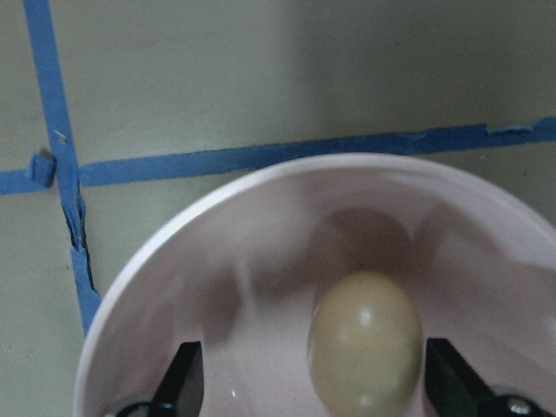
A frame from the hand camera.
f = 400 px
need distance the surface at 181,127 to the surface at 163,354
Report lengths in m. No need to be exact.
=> 0.09 m.
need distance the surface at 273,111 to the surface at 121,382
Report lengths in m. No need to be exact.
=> 0.11 m.
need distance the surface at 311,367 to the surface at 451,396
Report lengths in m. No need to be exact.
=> 0.05 m.
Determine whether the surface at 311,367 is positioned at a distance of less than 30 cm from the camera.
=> Yes.
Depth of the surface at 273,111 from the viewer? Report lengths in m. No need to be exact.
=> 0.16 m.
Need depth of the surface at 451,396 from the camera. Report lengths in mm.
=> 114 mm.
